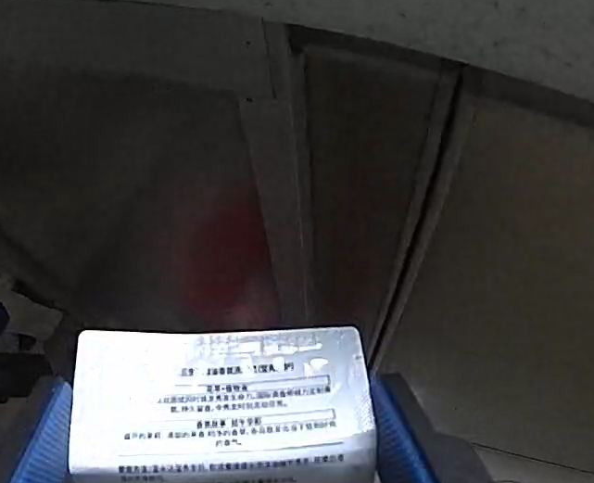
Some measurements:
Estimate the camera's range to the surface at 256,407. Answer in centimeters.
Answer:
I'd estimate 10.4 centimeters.
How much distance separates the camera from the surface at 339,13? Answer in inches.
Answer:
About 3.6 inches from the camera.
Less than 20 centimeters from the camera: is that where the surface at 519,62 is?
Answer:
yes
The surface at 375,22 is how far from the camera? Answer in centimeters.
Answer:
It's 9.1 centimeters away.
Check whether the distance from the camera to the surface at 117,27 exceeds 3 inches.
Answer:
yes
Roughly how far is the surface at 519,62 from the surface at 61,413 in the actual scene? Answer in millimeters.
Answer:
109 millimeters
